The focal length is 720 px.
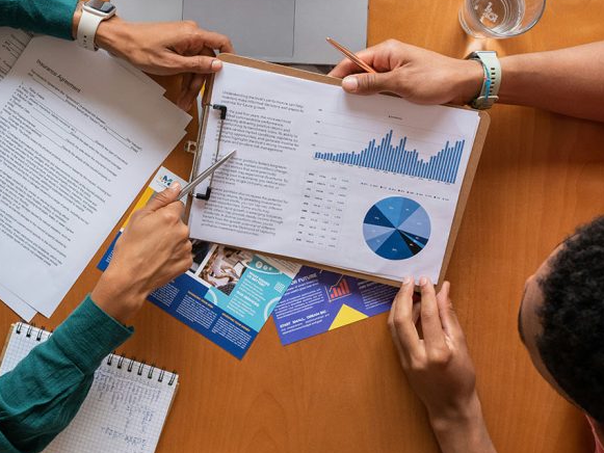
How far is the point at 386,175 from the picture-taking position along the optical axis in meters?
1.01

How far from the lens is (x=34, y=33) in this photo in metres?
0.97

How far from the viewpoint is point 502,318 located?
105cm

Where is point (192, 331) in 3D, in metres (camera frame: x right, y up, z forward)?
(-0.15, -0.15, 1.00)

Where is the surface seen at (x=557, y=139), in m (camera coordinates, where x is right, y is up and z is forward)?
(0.36, 0.13, 1.07)

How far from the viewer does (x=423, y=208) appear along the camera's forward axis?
1.02m

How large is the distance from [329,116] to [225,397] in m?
0.42

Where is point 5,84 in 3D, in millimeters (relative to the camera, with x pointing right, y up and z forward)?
(-420, 201, 969)

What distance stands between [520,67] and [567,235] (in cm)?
25

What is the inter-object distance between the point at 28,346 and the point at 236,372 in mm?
292

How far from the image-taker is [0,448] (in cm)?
88

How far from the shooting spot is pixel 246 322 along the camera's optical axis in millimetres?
1007

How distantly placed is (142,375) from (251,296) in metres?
0.19

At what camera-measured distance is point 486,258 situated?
3.46ft

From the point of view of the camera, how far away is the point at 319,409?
1025mm

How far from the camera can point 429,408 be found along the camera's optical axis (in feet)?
3.35

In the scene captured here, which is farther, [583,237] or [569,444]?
[569,444]

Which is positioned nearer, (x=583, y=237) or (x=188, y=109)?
(x=583, y=237)

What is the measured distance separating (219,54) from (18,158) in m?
0.32

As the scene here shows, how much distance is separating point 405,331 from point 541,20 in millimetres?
491
